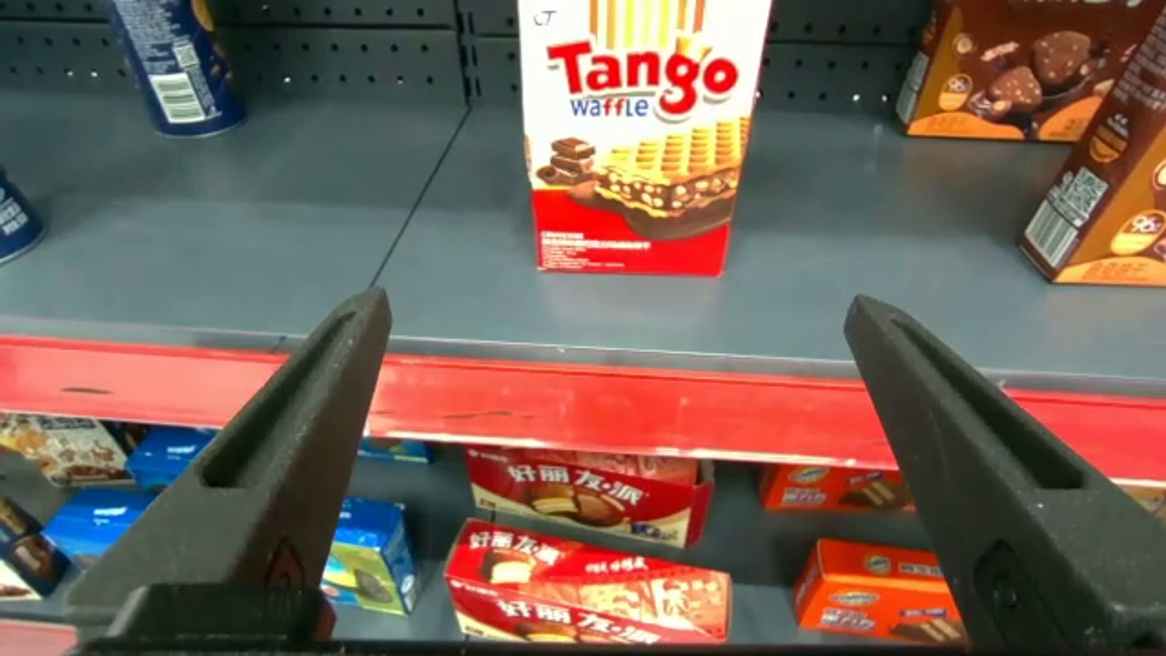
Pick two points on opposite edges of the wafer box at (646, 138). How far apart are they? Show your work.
Actual size ≈ 9.5 cm
Opposite edges: (525, 138), (749, 138)
Size in the image = 749 − 525 = 224 px
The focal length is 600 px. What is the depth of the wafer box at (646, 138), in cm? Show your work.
Depth = focal length × actual size ÷ size in the image = 600 × 9.5 ÷ 224 = 25.4 cm
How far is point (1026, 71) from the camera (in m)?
0.403
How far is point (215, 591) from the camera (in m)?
0.061
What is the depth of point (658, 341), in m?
0.270
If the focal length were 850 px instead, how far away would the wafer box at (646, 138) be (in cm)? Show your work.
Depth = focal length × actual size ÷ size in the image = 850 × 9.5 ÷ 224 = 36.0 cm
